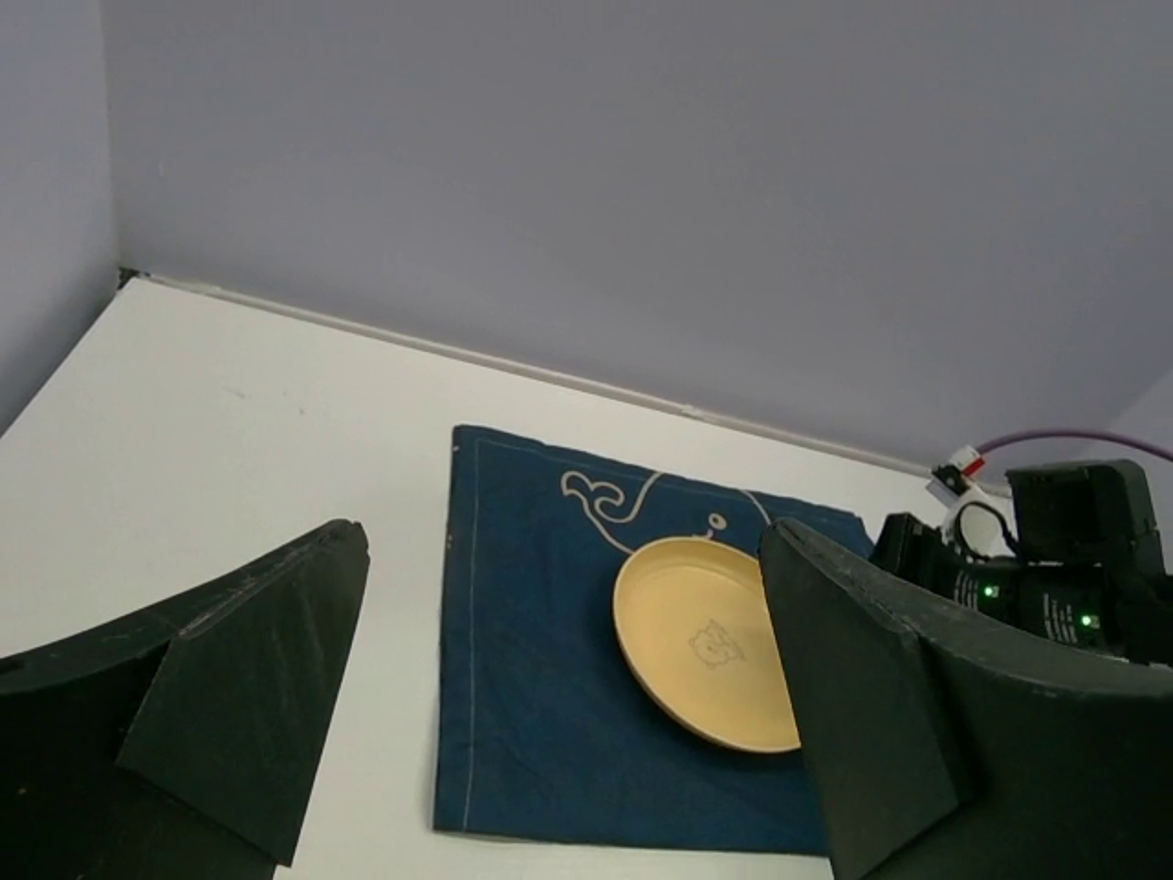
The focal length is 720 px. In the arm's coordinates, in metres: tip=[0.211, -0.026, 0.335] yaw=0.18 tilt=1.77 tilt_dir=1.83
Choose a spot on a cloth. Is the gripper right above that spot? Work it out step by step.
Cloth: at (559, 750)
Where the gripper would land: below the picture
Gap right in the picture ~ 0.102 m
Gap up in the picture ~ 0.137 m
Picture right, in the arm's axes = (cos(yaw), sin(yaw)) = (cos(0.18), sin(0.18)) = (0.984, 0.179)
Picture up, in the arm's axes = (-sin(yaw), cos(yaw)) = (-0.179, 0.984)
Move = gap right * picture right + gap up * picture up = 0.102 * (0.984, 0.179) + 0.137 * (-0.179, 0.984) = (0.076, 0.153) m
New position = tip + move = (0.211, -0.026) + (0.076, 0.153) = (0.287, 0.127) m
Distance to move = sqrt(0.076**2 + 0.153**2) = 0.171 m
Lined up (within 0.02 m)? 0.171 >= 0.02, so no
